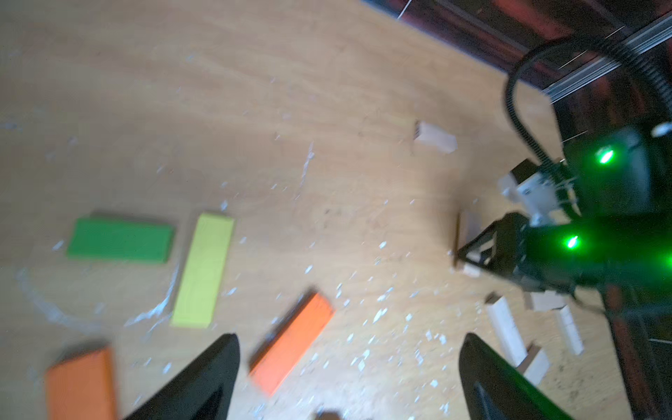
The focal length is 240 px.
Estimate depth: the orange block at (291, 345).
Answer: 22.6 centimeters
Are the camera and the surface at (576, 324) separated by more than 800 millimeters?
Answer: no
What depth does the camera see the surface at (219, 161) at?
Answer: 24.9 centimeters
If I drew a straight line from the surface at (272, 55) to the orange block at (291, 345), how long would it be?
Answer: 32.6 centimeters
